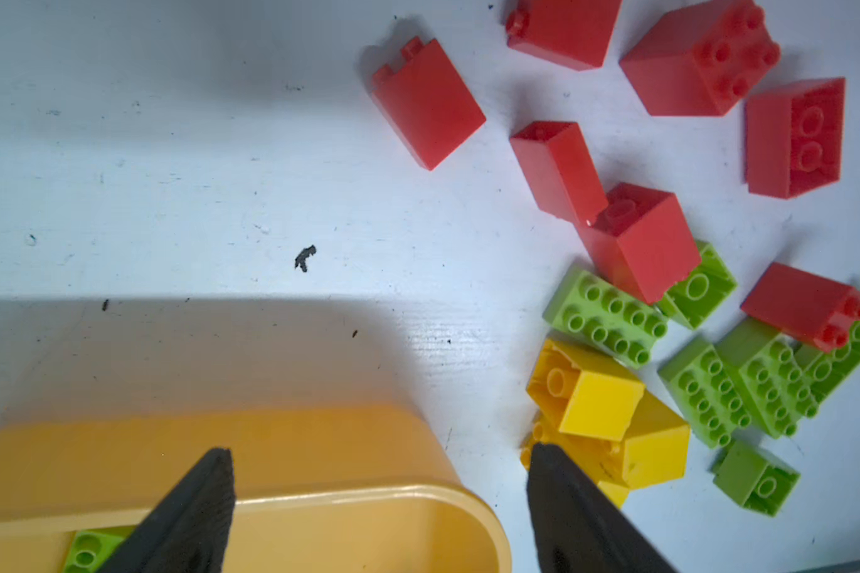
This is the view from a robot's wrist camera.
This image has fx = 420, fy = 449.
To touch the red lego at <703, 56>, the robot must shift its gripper thirteen centimetres to the right, seven centimetres up and eleven centimetres forward.
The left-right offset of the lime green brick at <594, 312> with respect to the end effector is eleven centimetres to the right.
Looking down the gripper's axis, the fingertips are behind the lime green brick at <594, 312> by eleven centimetres.
